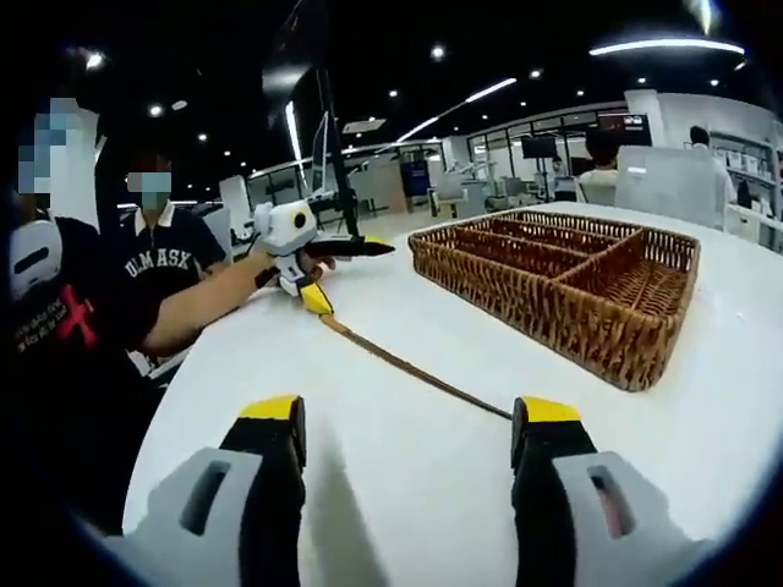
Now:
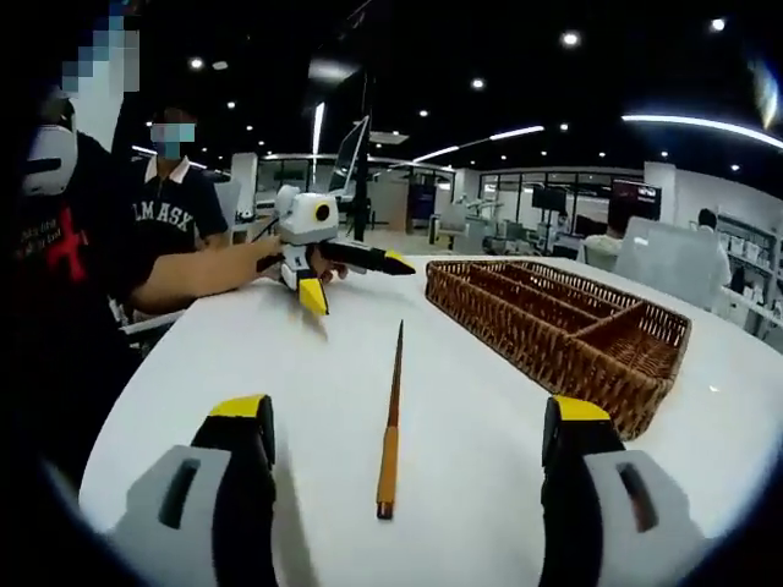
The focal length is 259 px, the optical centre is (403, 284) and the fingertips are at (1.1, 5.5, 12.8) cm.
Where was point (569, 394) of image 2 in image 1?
[564, 346]
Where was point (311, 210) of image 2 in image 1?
[289, 221]
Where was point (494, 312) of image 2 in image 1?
[475, 271]
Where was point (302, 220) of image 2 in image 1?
[283, 232]
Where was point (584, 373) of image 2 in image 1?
[575, 320]
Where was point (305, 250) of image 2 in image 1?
[294, 257]
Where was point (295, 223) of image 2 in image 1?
[277, 236]
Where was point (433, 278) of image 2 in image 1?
[416, 250]
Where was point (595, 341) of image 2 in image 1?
[589, 281]
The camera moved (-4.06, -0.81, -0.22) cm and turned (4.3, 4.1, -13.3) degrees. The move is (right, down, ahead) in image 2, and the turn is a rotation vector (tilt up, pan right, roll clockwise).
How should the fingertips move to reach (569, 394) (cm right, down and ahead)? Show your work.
In image 1: (564, 346)
Lens distortion: too large to triangulate
Estimated depth ≈ 15.7 cm
Right of the camera ≈ 12.9 cm
Down from the camera ≈ 8.5 cm
From the fingertips = (right, down, depth) - fingertips = (12.9, 8.5, 15.7) - (1.1, 5.5, 12.8) = (11.8, 3.0, 2.9) cm
If I closed now, would that point be between the fingertips? no
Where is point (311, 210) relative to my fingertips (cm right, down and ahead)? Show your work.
In image 1: (289, 221)
Lens distortion: too large to triangulate
Estimated depth ≈ 30.7 cm
Right of the camera ≈ -11.8 cm
Down from the camera ≈ -9.5 cm
From the fingertips = (right, down, depth) - fingertips = (-11.8, -9.5, 30.7) - (1.1, 5.5, 12.8) = (-12.9, -15.0, 17.9) cm
If I closed now, would that point be between the fingertips? no
